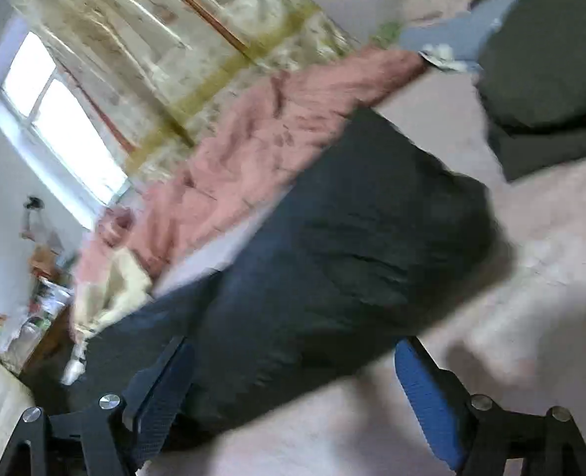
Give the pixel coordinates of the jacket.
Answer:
(345,231)

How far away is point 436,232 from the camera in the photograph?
5.20 inches

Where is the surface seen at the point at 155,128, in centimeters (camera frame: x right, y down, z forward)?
(-62.0, -50.5, 122.1)

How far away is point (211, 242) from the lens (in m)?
0.73

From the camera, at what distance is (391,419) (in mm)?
130

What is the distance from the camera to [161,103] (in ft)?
4.08

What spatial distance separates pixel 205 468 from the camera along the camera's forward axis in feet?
0.59

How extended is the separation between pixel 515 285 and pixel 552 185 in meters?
0.09

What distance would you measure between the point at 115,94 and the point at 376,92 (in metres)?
1.18

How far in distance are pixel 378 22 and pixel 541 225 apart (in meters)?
1.40

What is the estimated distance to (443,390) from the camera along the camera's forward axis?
0.07 meters

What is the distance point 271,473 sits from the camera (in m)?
0.15

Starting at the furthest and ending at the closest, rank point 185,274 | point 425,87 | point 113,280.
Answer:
point 113,280 → point 185,274 → point 425,87

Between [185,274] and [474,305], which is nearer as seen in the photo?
[474,305]

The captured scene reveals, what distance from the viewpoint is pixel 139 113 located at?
116.9 cm

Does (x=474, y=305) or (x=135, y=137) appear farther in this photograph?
(x=135, y=137)

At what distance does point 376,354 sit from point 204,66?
129.1cm

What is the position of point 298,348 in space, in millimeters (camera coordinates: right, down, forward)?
(3, 61, 160)

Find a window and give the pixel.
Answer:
(57, 121)
